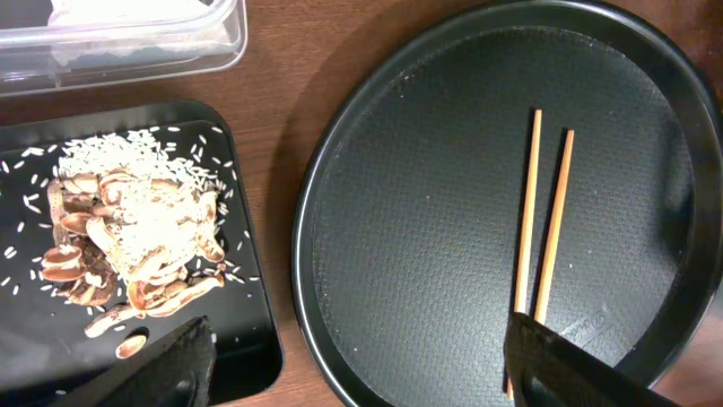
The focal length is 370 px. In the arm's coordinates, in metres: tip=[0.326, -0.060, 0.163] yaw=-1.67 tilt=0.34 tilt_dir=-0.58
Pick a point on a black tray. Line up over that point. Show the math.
Black tray: pixel (51, 357)
Going straight down, the gripper lands at: (321, 215)
Offset right in the image: about -0.182 m
Offset up in the image: about -0.093 m
Image right, in the arm's axes = (cos(yaw), sin(yaw)) = (cos(-1.67), sin(-1.67)) = (-0.099, -0.995)
Image up, in the arm's axes = (-sin(yaw), cos(yaw)) = (0.995, -0.099)
Move = offset right * image right + offset up * image up = -0.182 * (-0.099, -0.995) + (-0.093) * (0.995, -0.099) = (-0.075, 0.190) m
Goal = tip + move = (0.326, -0.060) + (-0.075, 0.190) = (0.251, 0.130) m
Distance to move = sqrt((-0.075)^2 + 0.190^2) = 0.204 m
Lined up already (within 0.02 m)? 0.204 >= 0.02, so no
